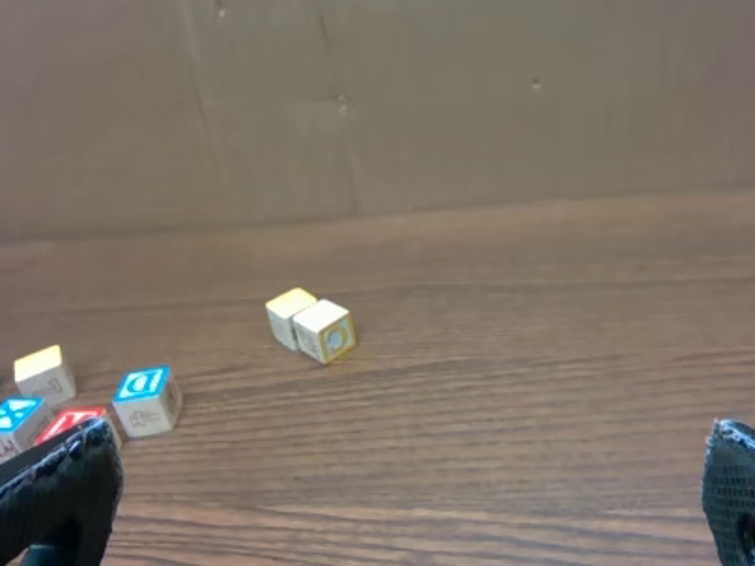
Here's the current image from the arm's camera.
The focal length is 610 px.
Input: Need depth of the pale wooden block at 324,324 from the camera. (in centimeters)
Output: 42.4
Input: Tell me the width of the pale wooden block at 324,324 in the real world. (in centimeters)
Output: 4.4
